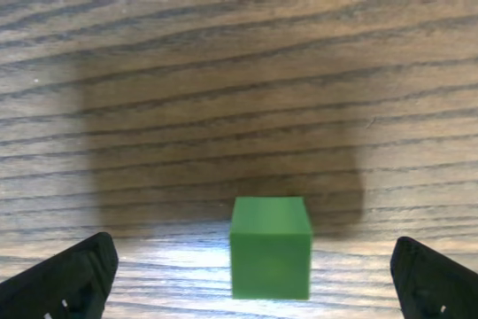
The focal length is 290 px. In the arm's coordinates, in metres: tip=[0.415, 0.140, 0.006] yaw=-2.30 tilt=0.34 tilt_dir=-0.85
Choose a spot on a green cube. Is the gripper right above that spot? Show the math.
Green cube: at (271, 246)
Going straight down, the gripper lands at: (254, 248)
Gap right in the picture ≈ 0.006 m
Gap up in the picture ≈ 0.005 m
Picture right, in the arm's axes = (cos(yaw), sin(yaw)) = (cos(-2.30), sin(-2.30)) = (-0.666, -0.746)
Picture up, in the arm's axes = (-sin(yaw), cos(yaw)) = (0.746, -0.666)
Move = gap right · picture right + gap up · picture up = 0.006 · (-0.666, -0.746) + 0.005 · (0.746, -0.666) = (0.000, -0.008) m
Target = tip + move = (0.415, 0.140) + (0.000, -0.008) = (0.415, 0.132) m
Length of the move = √(0.000² + (-0.008)²) = 0.008 m
Lined up (within 0.02 m)? 0.008 < 0.02, so yes
